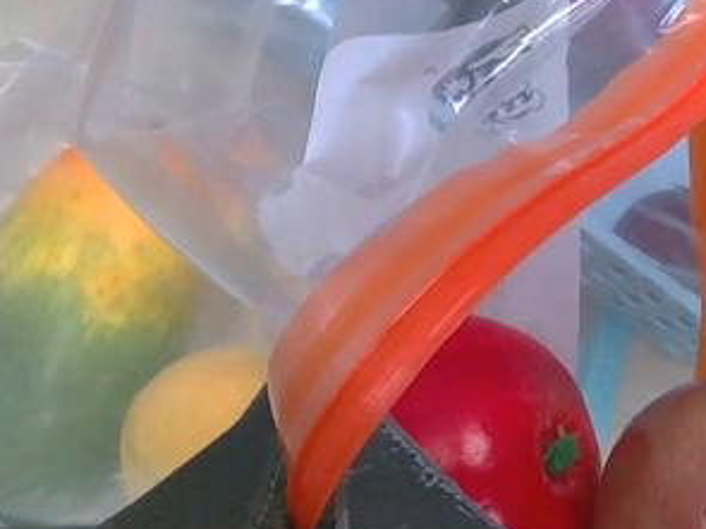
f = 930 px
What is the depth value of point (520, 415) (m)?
0.188

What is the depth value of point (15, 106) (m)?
0.347

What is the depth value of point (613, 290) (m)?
0.338

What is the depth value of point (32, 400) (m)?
0.257

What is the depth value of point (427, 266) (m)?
0.093

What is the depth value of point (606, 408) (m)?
0.369

